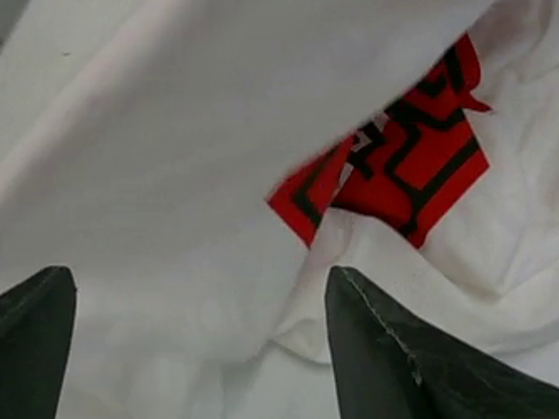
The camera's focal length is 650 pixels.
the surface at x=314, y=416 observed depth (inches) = 14.1
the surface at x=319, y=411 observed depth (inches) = 14.2
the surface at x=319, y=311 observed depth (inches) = 14.6
